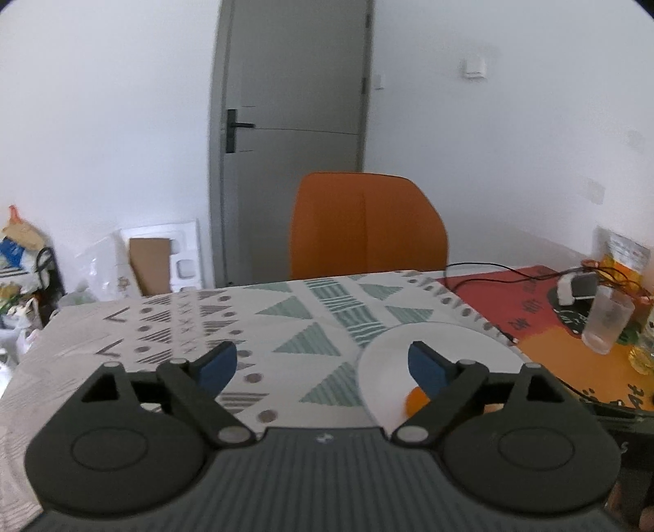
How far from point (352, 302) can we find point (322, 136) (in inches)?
55.08

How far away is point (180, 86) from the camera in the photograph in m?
1.21

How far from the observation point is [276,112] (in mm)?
1455

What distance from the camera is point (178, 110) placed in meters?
1.27

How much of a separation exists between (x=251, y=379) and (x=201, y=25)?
171.2cm

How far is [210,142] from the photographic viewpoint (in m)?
1.39

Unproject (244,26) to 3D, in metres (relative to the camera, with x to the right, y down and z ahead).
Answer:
(-0.428, -1.309, 1.175)

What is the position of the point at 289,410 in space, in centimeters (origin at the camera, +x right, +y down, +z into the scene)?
(-3.5, 13.3, 27.4)

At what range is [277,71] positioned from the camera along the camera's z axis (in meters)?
1.35

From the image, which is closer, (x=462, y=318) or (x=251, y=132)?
(x=462, y=318)

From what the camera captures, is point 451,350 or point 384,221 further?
point 384,221

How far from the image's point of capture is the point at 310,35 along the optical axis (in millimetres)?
1316

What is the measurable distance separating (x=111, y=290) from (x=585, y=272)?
1.82 meters

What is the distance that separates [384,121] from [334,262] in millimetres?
1108

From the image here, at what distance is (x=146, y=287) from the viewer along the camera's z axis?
4.904ft

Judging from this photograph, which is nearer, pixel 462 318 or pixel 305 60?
pixel 462 318

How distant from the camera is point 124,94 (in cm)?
110.6

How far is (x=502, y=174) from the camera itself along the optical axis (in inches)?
34.33

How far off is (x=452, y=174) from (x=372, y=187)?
1.595ft

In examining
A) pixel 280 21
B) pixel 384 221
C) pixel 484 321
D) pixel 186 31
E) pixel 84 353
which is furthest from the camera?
pixel 280 21

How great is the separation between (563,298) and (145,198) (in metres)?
1.77

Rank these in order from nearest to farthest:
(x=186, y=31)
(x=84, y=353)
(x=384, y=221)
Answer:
(x=84, y=353), (x=384, y=221), (x=186, y=31)

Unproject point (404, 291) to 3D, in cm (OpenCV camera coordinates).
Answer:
(13.8, 3.0, 51.9)
